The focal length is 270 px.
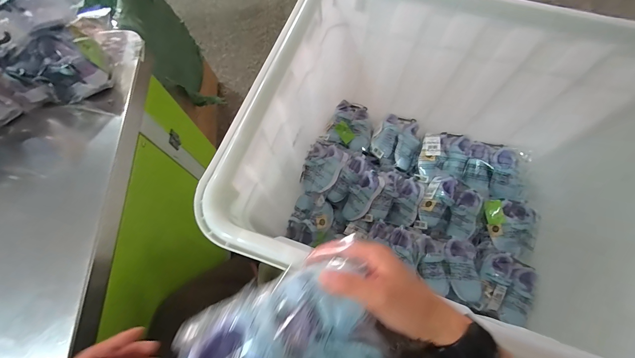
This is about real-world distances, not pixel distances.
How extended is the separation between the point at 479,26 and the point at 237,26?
4.257 feet

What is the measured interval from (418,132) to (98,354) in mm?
1063

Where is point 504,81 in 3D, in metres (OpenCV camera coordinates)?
(0.544, -0.284, 0.792)

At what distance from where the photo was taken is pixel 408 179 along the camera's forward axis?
0.967 meters

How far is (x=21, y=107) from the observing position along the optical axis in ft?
1.575

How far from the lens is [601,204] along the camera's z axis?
2.382 ft

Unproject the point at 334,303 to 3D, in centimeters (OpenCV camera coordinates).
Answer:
(1.6, 12.1, 26.7)

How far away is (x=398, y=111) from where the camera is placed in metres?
1.030

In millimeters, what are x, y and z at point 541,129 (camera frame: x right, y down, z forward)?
(697, -153, 848)

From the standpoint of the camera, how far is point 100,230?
1.358 feet

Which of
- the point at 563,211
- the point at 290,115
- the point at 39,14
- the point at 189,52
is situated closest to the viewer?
the point at 39,14

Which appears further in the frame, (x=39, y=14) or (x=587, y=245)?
(x=587, y=245)

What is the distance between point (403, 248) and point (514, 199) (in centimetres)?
46.8

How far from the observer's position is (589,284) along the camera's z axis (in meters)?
0.709

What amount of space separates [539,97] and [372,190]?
0.546 metres

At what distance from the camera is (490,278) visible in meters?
0.833

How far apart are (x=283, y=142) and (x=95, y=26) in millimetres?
437

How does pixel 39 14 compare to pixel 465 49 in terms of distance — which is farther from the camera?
pixel 465 49

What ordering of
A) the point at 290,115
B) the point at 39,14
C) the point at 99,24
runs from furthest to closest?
the point at 290,115 > the point at 99,24 > the point at 39,14

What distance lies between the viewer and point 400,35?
77.4 centimetres

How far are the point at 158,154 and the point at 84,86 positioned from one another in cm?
16.8

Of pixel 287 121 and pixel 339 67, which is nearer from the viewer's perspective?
pixel 287 121

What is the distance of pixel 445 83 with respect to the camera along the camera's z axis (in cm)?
85.5
